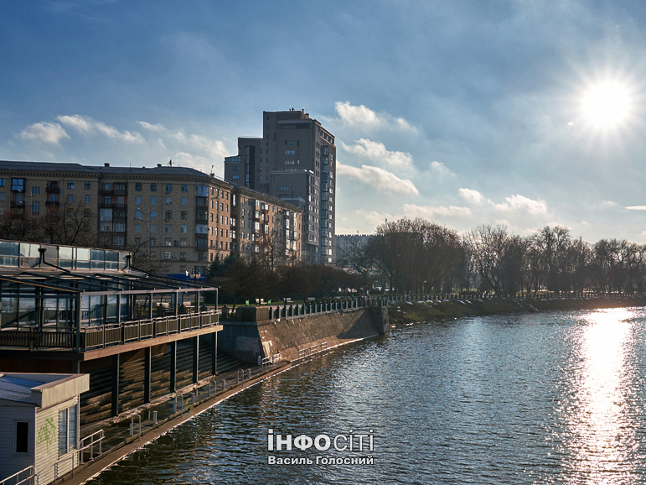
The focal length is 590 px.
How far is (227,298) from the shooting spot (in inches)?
2868

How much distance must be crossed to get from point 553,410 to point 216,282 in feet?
150

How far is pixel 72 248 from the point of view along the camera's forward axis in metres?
38.1

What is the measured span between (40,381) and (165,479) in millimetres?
5529

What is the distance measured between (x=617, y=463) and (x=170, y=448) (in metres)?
18.8

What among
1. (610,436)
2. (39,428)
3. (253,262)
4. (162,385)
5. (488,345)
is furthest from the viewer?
(253,262)

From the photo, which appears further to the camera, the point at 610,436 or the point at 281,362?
the point at 281,362

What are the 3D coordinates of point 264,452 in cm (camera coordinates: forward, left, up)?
(2509, 248, -901)

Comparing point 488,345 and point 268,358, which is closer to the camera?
point 268,358

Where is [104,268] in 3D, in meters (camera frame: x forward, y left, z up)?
(41.77, 14.75, -1.83)

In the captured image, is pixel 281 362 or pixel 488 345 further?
pixel 488 345

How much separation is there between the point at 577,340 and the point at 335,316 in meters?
30.1

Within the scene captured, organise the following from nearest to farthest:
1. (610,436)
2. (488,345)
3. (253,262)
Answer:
1. (610,436)
2. (488,345)
3. (253,262)

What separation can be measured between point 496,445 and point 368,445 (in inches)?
229

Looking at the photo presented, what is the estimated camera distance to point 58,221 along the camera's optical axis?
3147 inches

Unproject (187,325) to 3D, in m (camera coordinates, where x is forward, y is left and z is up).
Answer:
(35.98, 8.03, -5.05)

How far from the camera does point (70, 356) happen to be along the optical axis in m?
24.5

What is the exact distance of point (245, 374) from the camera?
41473mm

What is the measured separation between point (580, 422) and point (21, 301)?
29375mm

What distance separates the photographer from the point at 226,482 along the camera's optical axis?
70.2ft

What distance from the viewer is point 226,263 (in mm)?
77580

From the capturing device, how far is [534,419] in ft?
98.8

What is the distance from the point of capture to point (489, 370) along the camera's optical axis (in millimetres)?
46481
